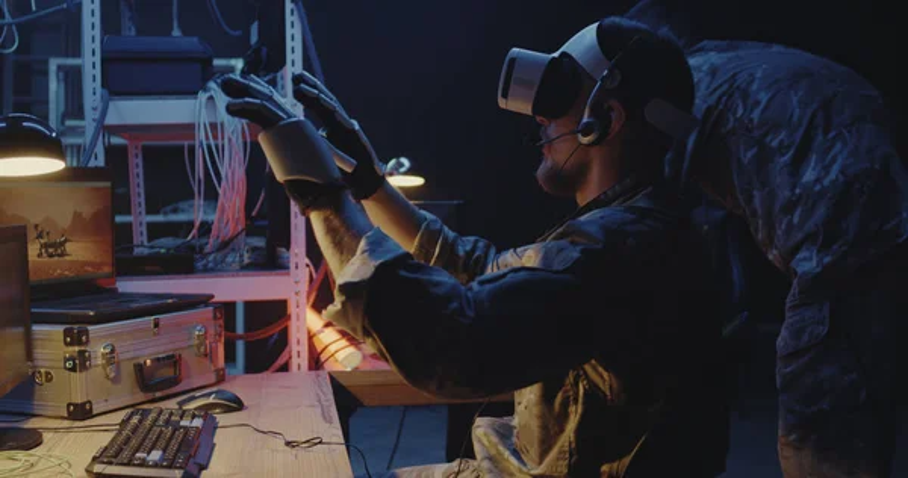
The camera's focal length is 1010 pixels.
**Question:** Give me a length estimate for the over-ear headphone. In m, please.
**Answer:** 0.17 meters

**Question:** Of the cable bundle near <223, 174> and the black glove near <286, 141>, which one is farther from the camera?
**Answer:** the cable bundle

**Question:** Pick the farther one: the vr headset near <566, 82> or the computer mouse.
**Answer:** the computer mouse

